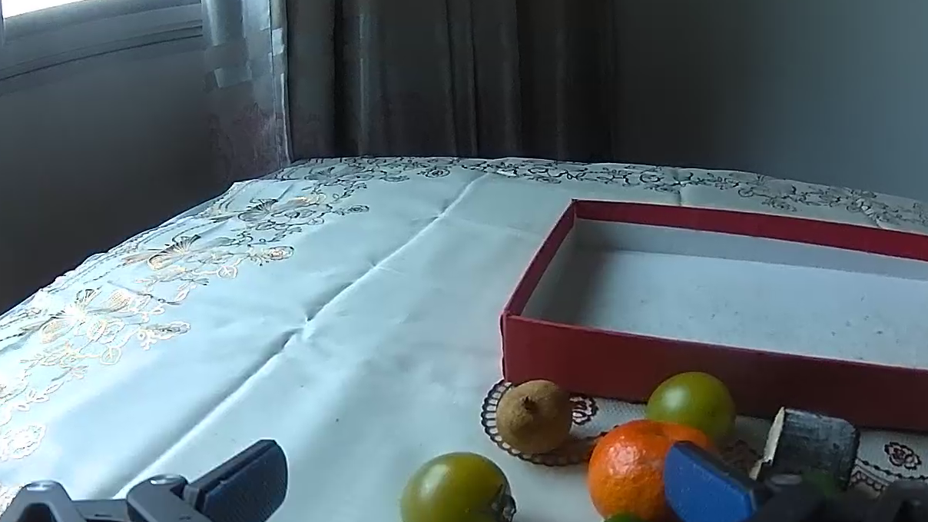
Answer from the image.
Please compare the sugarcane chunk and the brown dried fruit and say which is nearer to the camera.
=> the sugarcane chunk
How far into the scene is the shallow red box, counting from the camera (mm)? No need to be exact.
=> roughly 212 mm
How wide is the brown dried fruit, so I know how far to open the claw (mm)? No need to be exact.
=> roughly 29 mm
